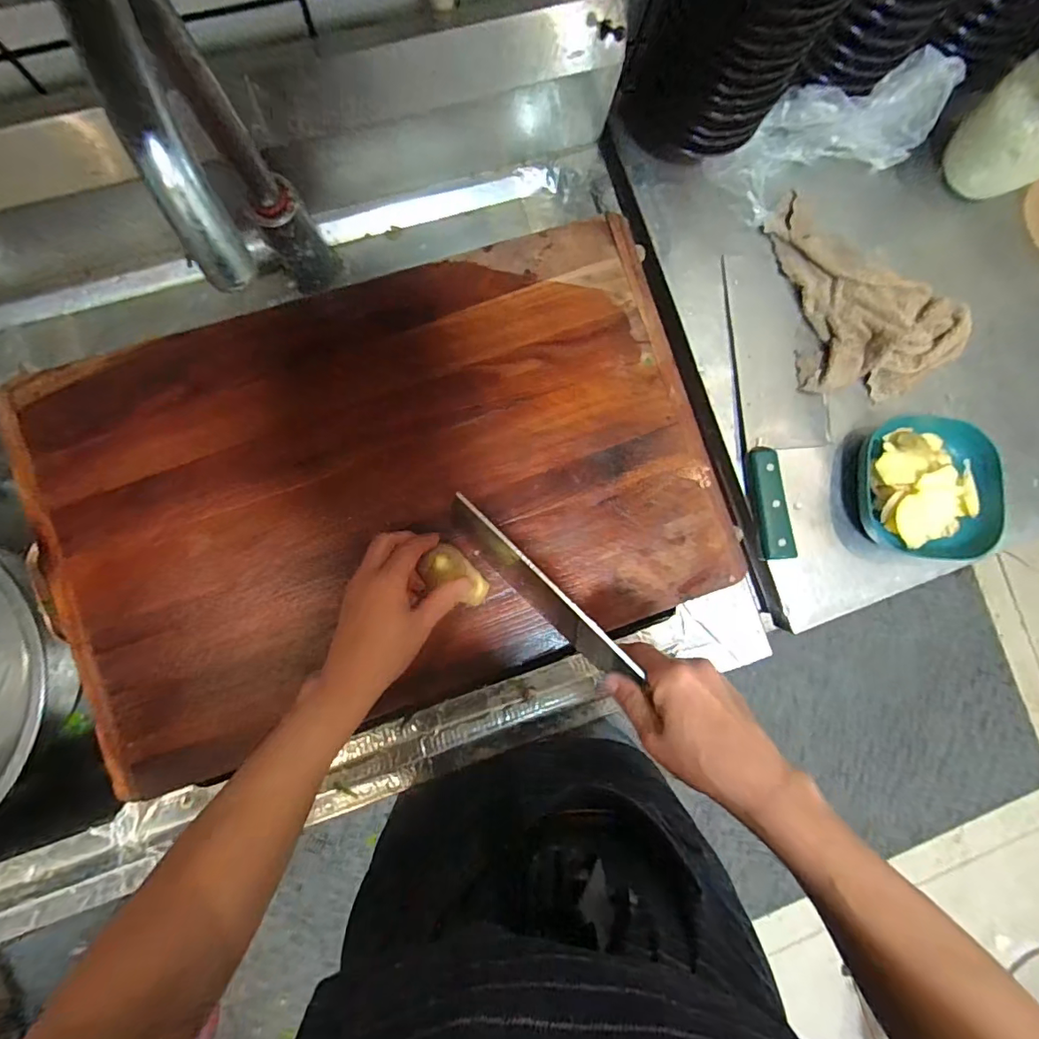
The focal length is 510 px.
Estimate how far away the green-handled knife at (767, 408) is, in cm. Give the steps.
Edge pixels: (767, 260), (795, 558)
Real span across the line of sight ~ 29.9 cm
Span in pixels = sqrt((795 - 767)**2 + (558 - 260)**2) = 299 px
Distance from the camera = focal length * real span / span in pixels = 510 * 29.9 / 299 = 51.0 cm
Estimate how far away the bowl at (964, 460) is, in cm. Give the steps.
Edge pixels: (854, 488), (1004, 488)
Real span across the line of sight ~ 15.0 cm
Span in pixels = 1004 - 854 = 150 px
Distance from the camera = focal length * real span / span in pixels = 510 * 15.0 / 150 = 51.0 cm
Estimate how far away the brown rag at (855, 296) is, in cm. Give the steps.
Edge pixels: (762, 224), (960, 355)
Real span across the line of sight ~ 23.9 cm
Span in pixels = sqrt((960 - 762)**2 + (355 - 224)**2) = 237 px
Distance from the camera = focal length * real span / span in pixels = 510 * 23.9 / 237 = 51.4 cm
